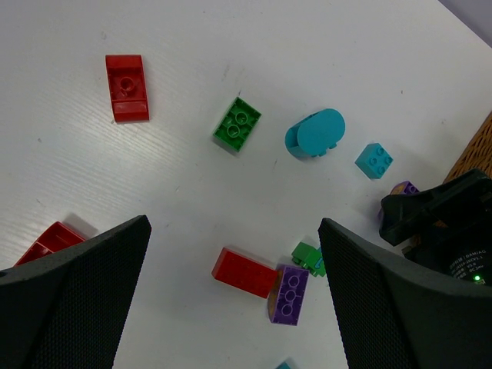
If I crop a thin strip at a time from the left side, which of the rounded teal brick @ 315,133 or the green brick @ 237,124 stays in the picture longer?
the rounded teal brick

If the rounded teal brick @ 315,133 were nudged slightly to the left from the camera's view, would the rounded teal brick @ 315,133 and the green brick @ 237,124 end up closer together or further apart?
closer together

